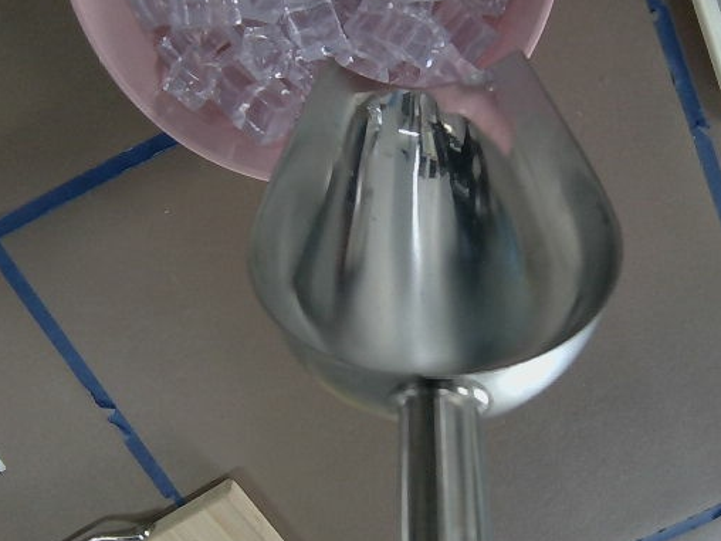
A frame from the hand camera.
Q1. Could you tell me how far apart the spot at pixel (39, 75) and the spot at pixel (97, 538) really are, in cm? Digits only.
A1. 29

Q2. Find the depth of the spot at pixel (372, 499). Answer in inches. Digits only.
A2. 17

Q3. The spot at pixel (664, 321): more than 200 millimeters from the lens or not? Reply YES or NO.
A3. YES

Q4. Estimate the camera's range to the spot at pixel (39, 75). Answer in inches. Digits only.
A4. 14

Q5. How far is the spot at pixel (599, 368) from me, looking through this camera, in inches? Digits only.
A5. 17

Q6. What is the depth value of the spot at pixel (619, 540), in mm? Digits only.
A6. 460

